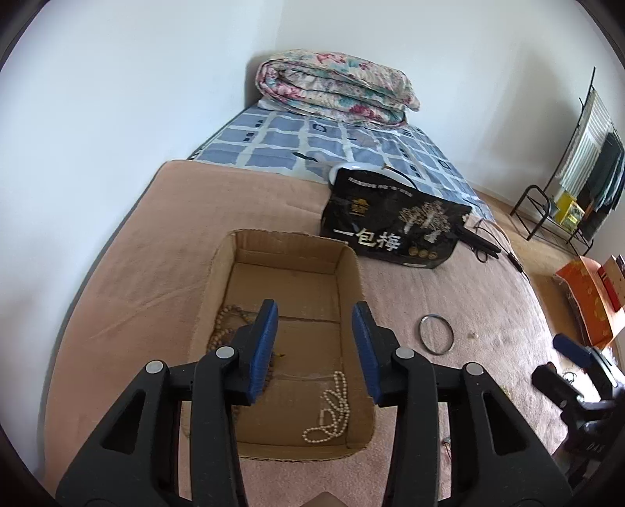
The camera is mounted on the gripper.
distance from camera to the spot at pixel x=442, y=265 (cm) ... 43.2
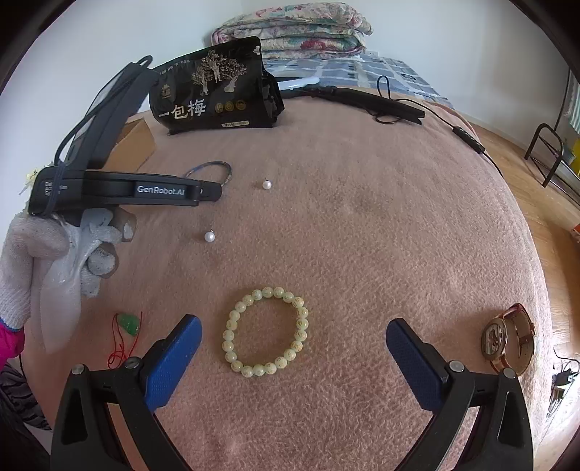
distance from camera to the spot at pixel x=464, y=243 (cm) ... 15.9
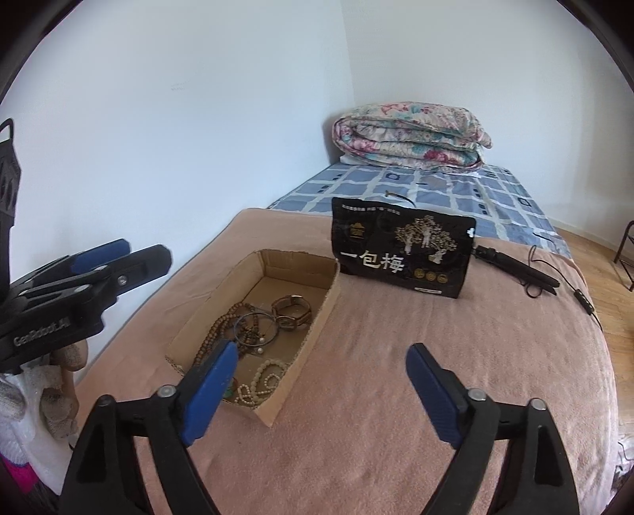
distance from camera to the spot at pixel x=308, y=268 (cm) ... 41.6
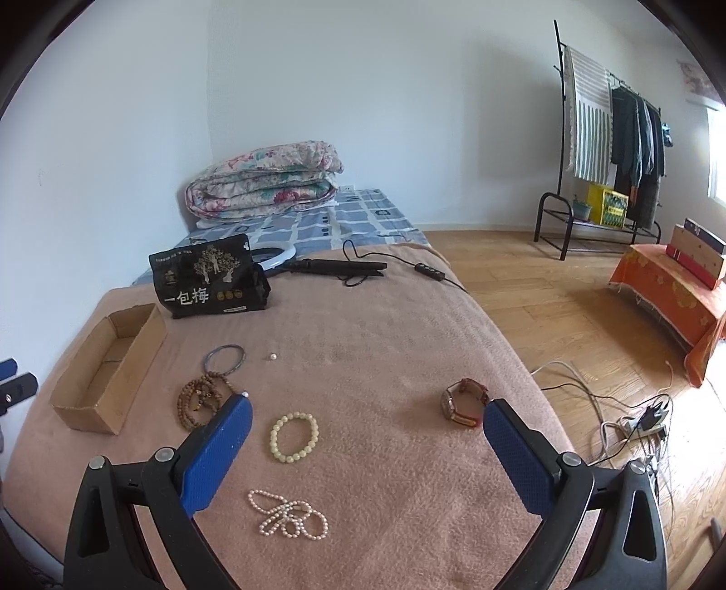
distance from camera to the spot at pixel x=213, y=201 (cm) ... 107.2
